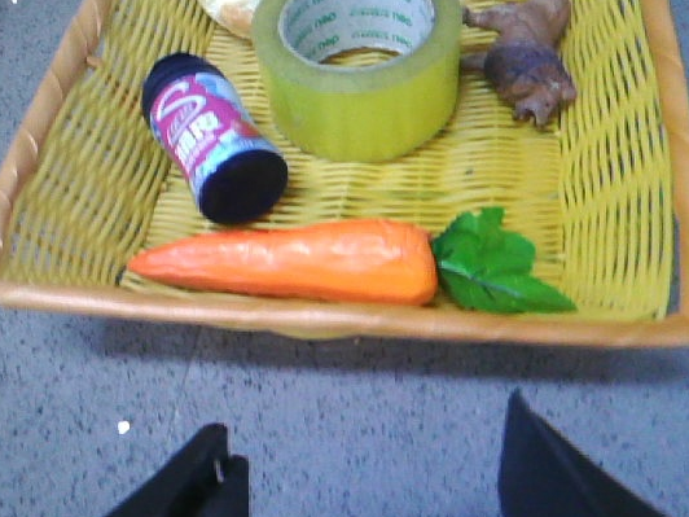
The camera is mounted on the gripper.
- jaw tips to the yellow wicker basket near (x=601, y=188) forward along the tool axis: 209 millimeters
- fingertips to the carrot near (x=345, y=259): 162 millimeters
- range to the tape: 318 millimeters
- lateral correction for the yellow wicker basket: right
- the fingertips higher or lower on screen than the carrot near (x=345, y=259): lower
